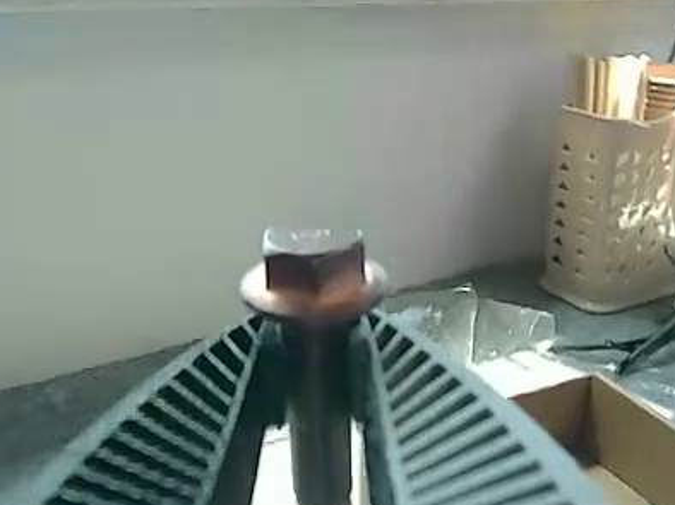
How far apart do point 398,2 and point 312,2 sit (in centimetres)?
7.0

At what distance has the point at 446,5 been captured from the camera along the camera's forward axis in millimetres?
572

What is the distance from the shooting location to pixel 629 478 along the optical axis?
0.428 metres

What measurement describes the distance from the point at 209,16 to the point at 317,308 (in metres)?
0.407

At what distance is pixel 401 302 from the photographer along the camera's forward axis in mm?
588

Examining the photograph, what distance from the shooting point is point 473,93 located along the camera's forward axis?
62.0cm

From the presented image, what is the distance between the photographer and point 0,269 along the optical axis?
0.471 metres

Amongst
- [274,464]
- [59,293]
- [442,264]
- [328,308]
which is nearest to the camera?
[328,308]

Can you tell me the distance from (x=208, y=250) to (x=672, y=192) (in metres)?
0.374

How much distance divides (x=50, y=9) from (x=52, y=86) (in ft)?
0.166

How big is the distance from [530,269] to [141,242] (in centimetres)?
36.2

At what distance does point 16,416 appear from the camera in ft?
1.565

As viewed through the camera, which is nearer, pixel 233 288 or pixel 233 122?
pixel 233 122

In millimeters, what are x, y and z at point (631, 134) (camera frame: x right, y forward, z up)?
(218, 572, 88)

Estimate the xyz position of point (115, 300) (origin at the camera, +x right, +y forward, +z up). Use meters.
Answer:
(-0.149, 0.519, -0.032)

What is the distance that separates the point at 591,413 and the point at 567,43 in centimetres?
34.5

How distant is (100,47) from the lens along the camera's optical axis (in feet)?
1.478

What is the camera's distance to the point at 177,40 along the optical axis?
474 mm

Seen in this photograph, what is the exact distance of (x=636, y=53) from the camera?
706 mm

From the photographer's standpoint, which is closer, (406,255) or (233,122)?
(233,122)

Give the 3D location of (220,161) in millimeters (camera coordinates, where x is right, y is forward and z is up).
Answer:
(-80, 522, 62)

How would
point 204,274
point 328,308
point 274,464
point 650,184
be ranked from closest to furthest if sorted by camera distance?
point 328,308 → point 274,464 → point 204,274 → point 650,184

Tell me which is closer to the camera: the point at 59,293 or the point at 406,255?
the point at 59,293
